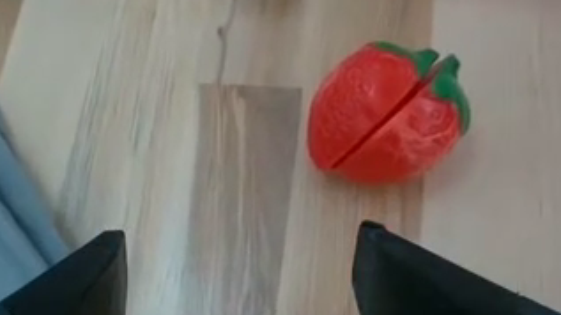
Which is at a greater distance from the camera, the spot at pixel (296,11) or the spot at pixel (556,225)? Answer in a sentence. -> Between the spot at pixel (556,225) and the spot at pixel (296,11), the one that lies farther from the camera is the spot at pixel (296,11).
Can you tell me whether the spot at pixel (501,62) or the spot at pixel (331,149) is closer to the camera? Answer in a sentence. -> In this photo, of the spot at pixel (501,62) and the spot at pixel (331,149), the one closer to the camera is the spot at pixel (331,149).
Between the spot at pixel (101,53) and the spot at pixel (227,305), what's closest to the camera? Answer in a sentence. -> Comparing how far the spot at pixel (101,53) and the spot at pixel (227,305) are from the camera, the nearer is the spot at pixel (227,305).
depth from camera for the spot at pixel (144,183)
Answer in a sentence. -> The spot at pixel (144,183) is at a depth of 8.3 inches.
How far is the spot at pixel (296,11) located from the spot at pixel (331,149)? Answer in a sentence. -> Measured in 3D, the distance from the spot at pixel (296,11) to the spot at pixel (331,149) is 2.8 inches.
